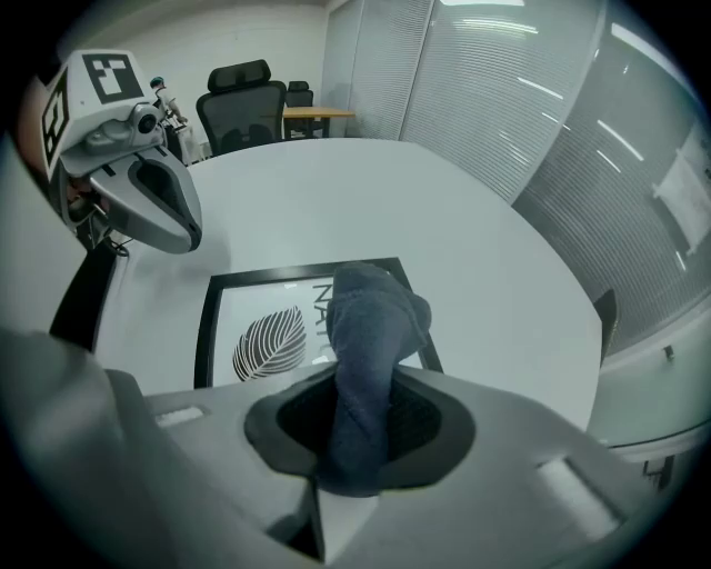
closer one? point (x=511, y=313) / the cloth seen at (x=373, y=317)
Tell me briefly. The cloth seen at (x=373, y=317) is nearer.
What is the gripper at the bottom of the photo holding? A dark blue-grey cloth
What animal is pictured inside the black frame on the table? The framed picture shows a leaf, not an animal.
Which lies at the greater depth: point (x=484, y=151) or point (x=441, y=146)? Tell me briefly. Point (x=441, y=146), it's more distant.
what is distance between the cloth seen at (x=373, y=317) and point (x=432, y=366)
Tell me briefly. roughly 3.5 in
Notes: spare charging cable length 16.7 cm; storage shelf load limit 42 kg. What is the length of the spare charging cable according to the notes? The spare charging cable is 16.7 cm long.
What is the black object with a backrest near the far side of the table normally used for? Sitting on
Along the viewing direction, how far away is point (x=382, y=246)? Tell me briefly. About 8.3 in.
